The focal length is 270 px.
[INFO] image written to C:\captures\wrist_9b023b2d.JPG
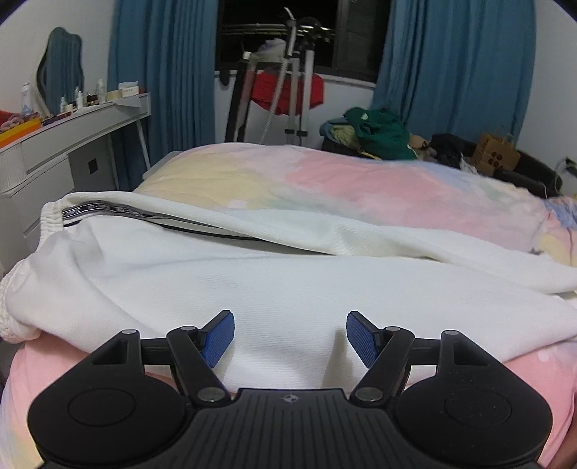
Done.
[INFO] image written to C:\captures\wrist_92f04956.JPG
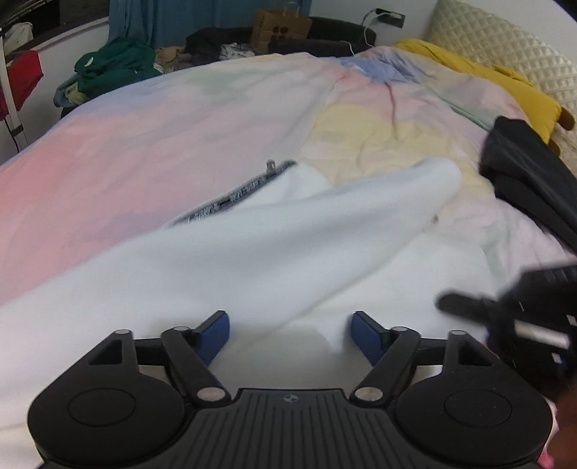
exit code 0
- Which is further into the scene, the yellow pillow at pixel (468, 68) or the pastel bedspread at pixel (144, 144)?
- the yellow pillow
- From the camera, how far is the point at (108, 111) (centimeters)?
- around 31 centimetres
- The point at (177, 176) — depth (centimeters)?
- around 25 centimetres
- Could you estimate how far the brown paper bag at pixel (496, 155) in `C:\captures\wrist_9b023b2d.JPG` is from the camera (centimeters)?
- around 147 centimetres
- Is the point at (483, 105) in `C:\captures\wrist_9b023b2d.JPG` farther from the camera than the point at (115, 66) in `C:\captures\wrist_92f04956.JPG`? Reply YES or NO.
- YES
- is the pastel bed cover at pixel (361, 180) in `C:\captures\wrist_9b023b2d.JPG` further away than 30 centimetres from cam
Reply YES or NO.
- YES
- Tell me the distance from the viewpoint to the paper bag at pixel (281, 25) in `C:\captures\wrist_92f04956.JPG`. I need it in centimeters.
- around 121 centimetres
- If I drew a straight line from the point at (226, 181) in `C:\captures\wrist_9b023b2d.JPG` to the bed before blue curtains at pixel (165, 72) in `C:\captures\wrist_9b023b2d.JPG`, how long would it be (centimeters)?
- around 165 centimetres
